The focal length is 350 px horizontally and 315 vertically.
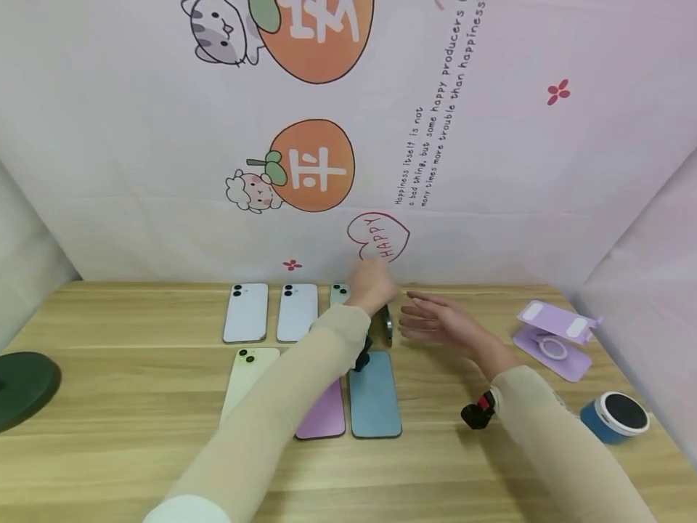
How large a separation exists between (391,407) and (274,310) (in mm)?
274

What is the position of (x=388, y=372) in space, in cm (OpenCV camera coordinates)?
(6.3, 19.5, 54.6)

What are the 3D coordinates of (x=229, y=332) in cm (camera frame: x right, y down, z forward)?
(-20.1, 13.3, 59.0)

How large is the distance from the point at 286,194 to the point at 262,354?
0.285m

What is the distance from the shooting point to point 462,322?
0.481 metres

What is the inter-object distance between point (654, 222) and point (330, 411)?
0.655 metres

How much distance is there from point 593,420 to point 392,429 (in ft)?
0.963

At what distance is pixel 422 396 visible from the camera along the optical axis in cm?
51.9

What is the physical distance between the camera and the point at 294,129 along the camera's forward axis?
45.7cm

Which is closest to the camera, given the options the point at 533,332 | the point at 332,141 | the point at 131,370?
the point at 332,141

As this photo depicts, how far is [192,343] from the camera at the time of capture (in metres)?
0.570

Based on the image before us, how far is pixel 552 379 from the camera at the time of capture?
0.575 meters

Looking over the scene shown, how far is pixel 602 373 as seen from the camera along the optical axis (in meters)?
0.581

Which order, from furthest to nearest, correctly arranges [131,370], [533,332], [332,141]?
[533,332]
[131,370]
[332,141]

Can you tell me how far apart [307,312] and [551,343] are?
1.461 ft

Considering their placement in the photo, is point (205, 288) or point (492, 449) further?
point (205, 288)

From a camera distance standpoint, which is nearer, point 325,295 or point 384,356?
point 384,356

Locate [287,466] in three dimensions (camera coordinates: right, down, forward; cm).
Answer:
(-7.4, 27.6, 42.0)

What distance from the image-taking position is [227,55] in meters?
0.390

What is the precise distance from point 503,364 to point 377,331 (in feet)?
0.672

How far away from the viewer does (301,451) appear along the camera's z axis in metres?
0.443

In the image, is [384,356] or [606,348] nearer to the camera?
[384,356]

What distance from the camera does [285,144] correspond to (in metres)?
0.475
